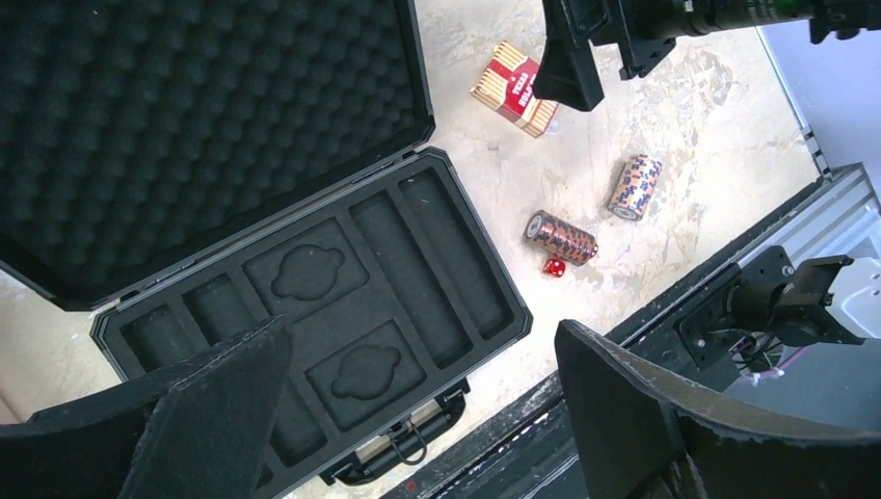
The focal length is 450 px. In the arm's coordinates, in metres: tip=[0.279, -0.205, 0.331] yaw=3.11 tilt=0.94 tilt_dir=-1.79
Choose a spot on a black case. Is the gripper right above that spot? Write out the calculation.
Black case: pixel (228, 198)
Where the gripper would land: (362, 301)
Gap right in the picture ≈ -0.114 m
Gap up in the picture ≈ 0.085 m
Picture right, in the arm's axes = (cos(yaw), sin(yaw)) = (cos(3.11), sin(3.11)) = (-1.000, 0.032)
Picture up, in the arm's axes = (-sin(yaw), cos(yaw)) = (-0.032, -1.000)
Move = gap right × picture right + gap up × picture up = -0.114 × (-1.000, 0.032) + 0.085 × (-0.032, -1.000) = (0.111, -0.089) m
New position = tip + move = (0.279, -0.205) + (0.111, -0.089) = (0.390, -0.294) m
Length of the move = √(0.111² + (-0.089)²) = 0.142 m
Lined up (within 0.02 m)? 0.142 ≥ 0.02, so no
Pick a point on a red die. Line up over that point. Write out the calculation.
Red die: pixel (555, 267)
Where the gripper would land: (362, 301)
Gap right in the picture ≈ 0.216 m
Gap up in the picture ≈ 0.036 m
Picture right, in the arm's axes = (cos(yaw), sin(yaw)) = (cos(3.11), sin(3.11)) = (-1.000, 0.032)
Picture up, in the arm's axes = (-sin(yaw), cos(yaw)) = (-0.032, -1.000)
Move = gap right × picture right + gap up × picture up = 0.216 × (-1.000, 0.032) + 0.036 × (-0.032, -1.000) = (-0.217, -0.029) m
New position = tip + move = (0.279, -0.205) + (-0.217, -0.029) = (0.062, -0.234) m
Length of the move = √((-0.217)² + (-0.029)²) = 0.219 m
Lined up already (within 0.02 m)? 0.219 ≥ 0.02, so no
